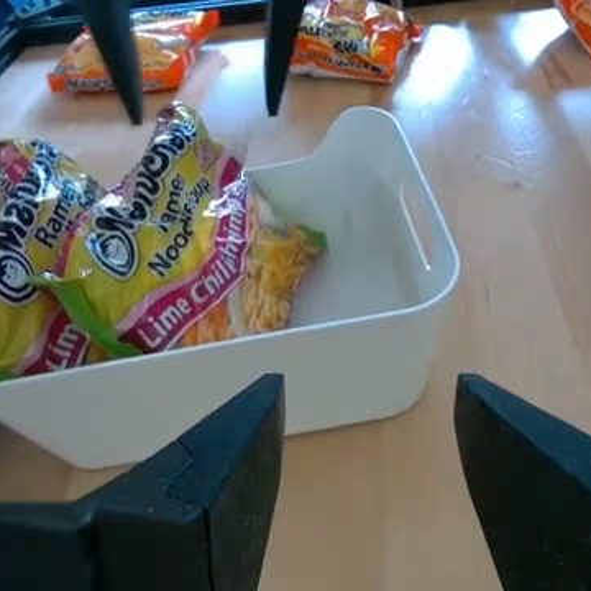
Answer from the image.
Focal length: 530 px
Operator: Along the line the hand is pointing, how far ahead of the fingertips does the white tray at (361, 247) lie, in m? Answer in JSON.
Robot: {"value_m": 0.214}
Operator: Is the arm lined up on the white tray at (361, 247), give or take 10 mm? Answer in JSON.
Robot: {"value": false}
